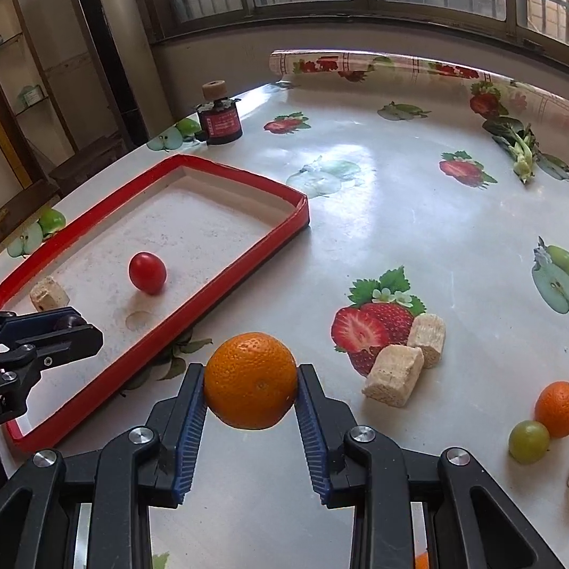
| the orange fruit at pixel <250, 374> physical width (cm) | 3.2 |
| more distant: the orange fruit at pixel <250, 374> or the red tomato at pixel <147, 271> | red tomato |
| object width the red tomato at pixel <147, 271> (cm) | 3.2 |
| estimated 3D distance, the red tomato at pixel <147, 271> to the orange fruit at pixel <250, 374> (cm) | 16.7 |
